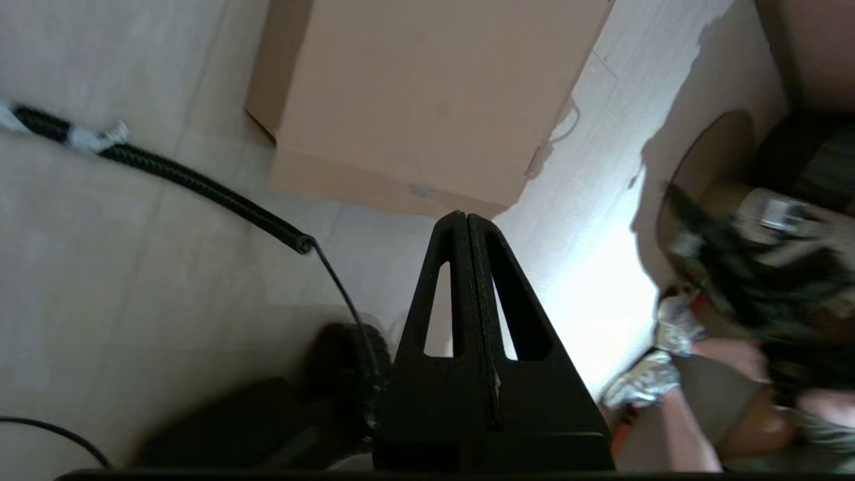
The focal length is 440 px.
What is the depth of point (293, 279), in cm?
61.6
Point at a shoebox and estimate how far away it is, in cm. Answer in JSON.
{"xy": [428, 94], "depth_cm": 43.0}
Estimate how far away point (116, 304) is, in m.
0.51
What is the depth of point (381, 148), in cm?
43.2
